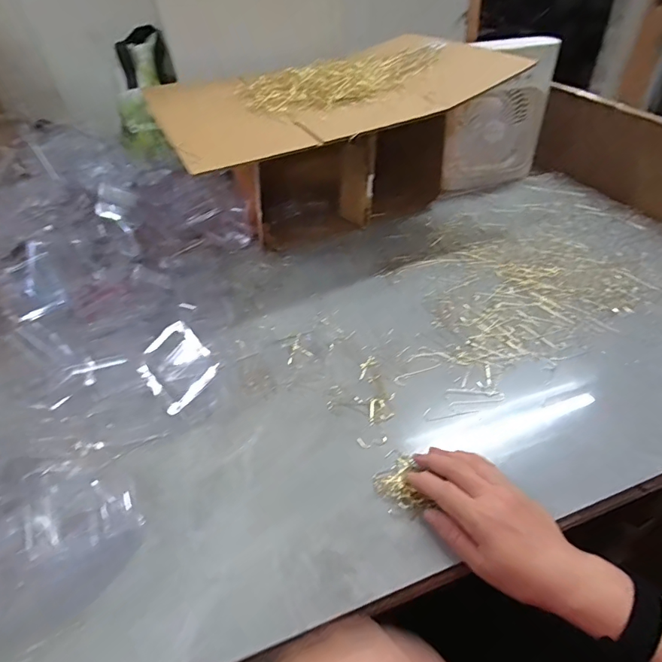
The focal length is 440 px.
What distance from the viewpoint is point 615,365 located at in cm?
53.5

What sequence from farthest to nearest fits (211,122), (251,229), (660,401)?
(251,229)
(211,122)
(660,401)

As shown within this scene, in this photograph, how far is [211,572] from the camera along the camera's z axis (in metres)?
0.381

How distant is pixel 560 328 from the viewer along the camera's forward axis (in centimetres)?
58.7

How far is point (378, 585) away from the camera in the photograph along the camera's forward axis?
14.61 inches

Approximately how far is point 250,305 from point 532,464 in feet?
1.384

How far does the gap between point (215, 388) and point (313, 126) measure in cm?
38.2

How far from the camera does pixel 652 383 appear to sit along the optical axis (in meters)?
0.515

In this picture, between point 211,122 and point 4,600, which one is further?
point 211,122

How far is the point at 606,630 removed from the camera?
325 millimetres

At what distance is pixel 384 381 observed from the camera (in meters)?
0.532

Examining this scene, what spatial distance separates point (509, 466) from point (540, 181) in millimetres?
733

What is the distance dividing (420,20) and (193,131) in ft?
2.643

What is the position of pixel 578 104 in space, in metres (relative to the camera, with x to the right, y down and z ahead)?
(0.482, -0.441, 0.864)

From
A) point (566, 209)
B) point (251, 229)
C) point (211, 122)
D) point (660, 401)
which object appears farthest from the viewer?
point (566, 209)

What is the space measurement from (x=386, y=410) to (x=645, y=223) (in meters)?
0.644

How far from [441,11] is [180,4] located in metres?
0.662

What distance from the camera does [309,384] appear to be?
21.00 inches

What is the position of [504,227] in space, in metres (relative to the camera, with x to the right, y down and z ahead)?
(0.308, -0.184, 0.789)

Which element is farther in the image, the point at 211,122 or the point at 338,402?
the point at 211,122

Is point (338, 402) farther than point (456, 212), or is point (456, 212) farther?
point (456, 212)

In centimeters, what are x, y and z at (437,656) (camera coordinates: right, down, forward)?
(5.3, 16.2, 22.1)

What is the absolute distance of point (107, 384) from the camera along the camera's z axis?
1.734 feet
